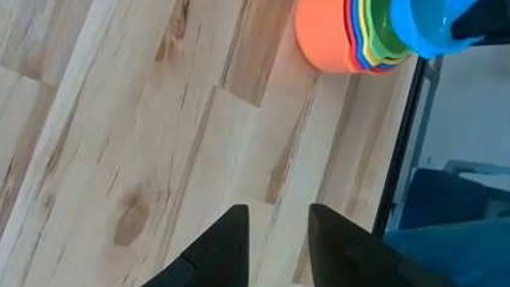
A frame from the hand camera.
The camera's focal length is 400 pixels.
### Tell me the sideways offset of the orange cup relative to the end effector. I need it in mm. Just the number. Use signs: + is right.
42

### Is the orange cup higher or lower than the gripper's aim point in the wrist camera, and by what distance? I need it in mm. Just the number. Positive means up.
47

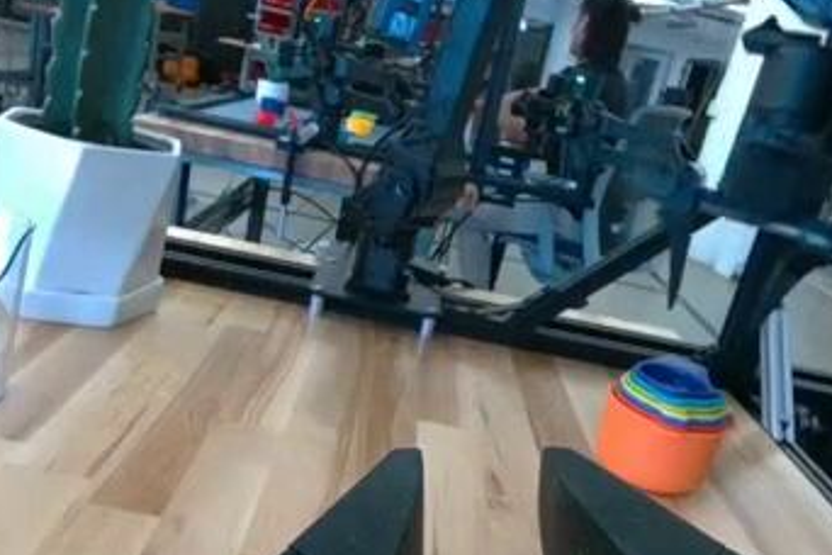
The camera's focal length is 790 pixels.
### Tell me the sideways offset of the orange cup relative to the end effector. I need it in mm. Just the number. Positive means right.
151

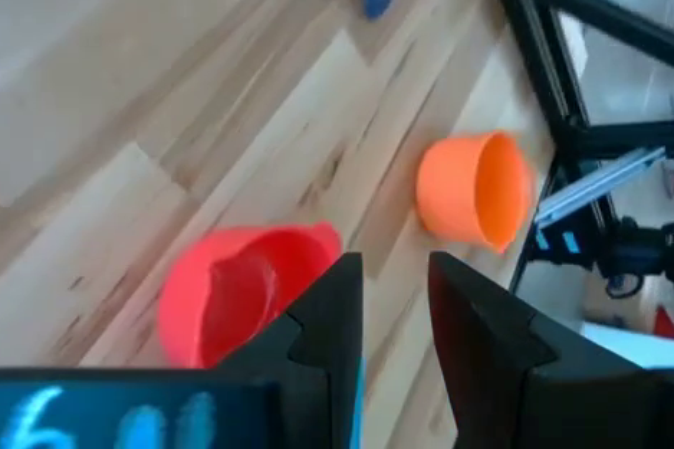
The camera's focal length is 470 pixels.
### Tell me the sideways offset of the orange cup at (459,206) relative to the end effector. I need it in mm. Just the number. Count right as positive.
59

